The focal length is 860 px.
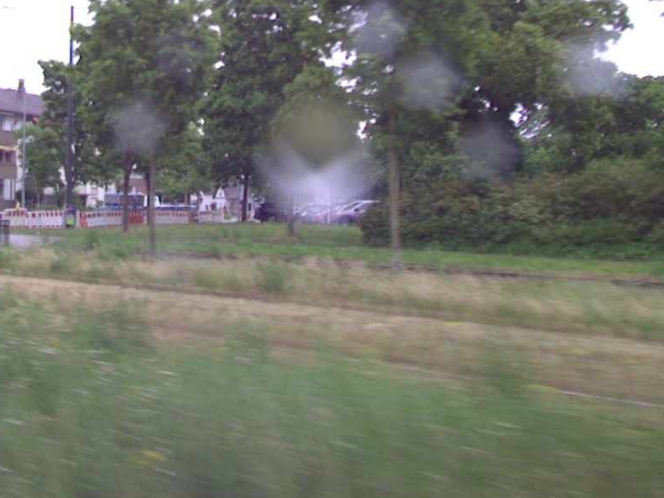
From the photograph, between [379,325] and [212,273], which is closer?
[379,325]

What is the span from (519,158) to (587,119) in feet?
7.68

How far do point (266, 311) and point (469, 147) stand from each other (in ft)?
58.1

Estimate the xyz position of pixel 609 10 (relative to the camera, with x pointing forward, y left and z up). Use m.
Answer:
(29.47, -8.81, 7.56)

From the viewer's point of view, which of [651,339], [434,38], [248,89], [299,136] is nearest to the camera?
[651,339]

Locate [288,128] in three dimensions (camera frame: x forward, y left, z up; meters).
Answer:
(30.33, 1.54, 4.12)

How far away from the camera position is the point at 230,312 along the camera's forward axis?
11855mm

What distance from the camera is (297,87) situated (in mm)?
25898

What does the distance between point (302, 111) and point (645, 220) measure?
9.54 meters

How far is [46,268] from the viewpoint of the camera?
54.7 ft

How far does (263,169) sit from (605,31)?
32.0 m

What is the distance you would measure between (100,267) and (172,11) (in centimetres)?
523

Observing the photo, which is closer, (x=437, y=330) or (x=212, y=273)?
(x=437, y=330)

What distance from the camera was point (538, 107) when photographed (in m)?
26.6

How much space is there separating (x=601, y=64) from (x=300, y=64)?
1016cm

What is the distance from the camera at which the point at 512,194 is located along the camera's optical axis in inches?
1037

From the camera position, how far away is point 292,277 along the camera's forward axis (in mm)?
14132

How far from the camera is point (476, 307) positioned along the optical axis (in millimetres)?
12292

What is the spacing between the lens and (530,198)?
25.8 meters

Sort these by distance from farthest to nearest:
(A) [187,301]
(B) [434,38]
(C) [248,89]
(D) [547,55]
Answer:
(C) [248,89], (D) [547,55], (B) [434,38], (A) [187,301]

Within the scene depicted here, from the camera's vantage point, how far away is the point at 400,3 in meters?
14.2

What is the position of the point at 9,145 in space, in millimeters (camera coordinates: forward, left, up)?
(65636, 25889, 7940)

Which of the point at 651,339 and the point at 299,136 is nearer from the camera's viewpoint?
the point at 651,339
